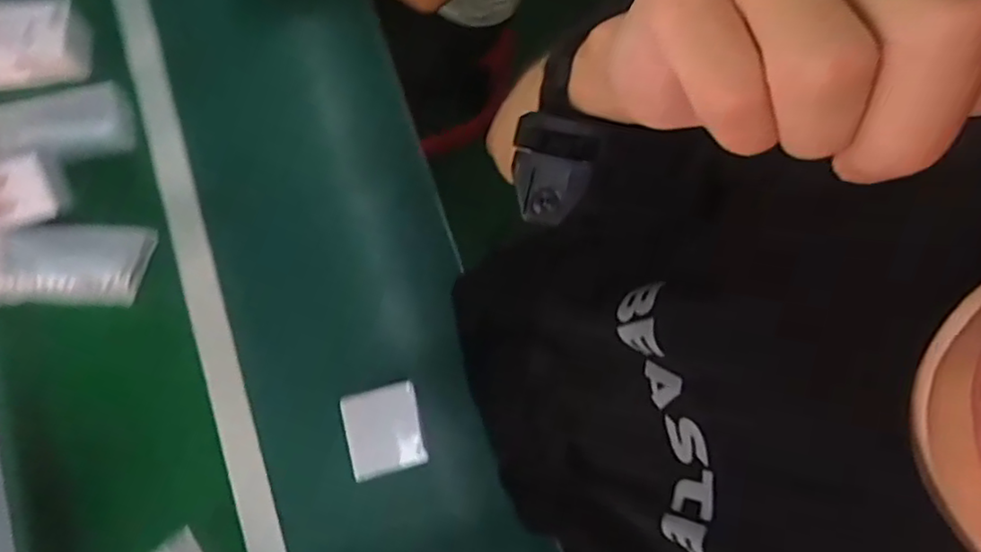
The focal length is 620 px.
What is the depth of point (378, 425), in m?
0.57
